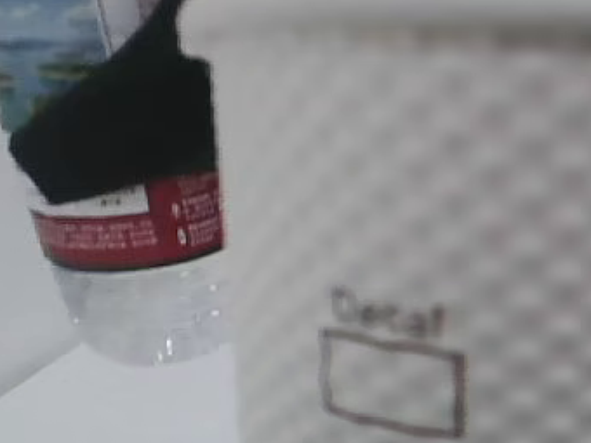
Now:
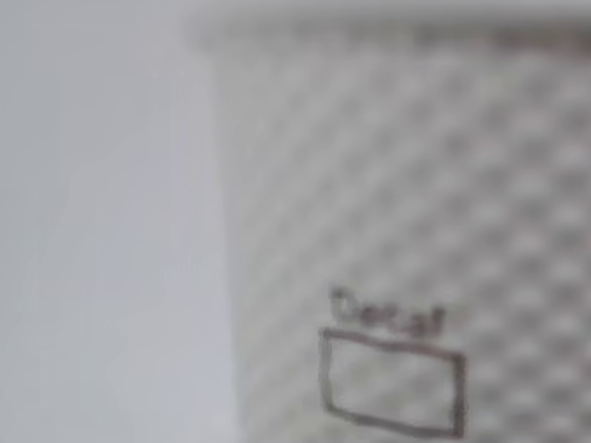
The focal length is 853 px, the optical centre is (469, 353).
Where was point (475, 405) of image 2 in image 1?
moved
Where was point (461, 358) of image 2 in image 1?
moved
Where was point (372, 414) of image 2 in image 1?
moved
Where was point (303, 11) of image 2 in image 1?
moved
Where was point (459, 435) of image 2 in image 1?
moved
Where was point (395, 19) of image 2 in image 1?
moved
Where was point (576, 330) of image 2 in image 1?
moved
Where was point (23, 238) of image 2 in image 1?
out of view
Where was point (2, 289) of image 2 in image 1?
out of view
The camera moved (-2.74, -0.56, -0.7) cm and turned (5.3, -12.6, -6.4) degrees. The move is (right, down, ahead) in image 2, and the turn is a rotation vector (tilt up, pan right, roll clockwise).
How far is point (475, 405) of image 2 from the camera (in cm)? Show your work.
Same point in image 1: it moved, so can't triangulate
Depth by eye ≈ 6.5 cm
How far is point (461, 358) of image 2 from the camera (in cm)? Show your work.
Same point in image 1: it moved, so can't triangulate
Depth by eye ≈ 6.4 cm
